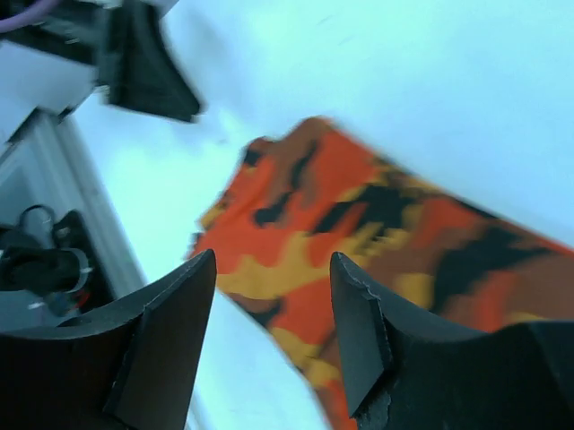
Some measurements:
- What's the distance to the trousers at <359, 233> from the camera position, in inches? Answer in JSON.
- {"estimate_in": 14.2}
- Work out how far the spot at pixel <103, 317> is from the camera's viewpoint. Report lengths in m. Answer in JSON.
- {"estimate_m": 0.078}
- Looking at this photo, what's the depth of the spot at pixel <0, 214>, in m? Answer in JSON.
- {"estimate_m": 0.649}
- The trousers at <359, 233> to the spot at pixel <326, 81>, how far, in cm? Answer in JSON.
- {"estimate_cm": 20.0}
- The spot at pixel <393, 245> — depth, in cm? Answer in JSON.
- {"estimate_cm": 34.7}
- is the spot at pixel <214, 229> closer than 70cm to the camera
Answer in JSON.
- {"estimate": true}
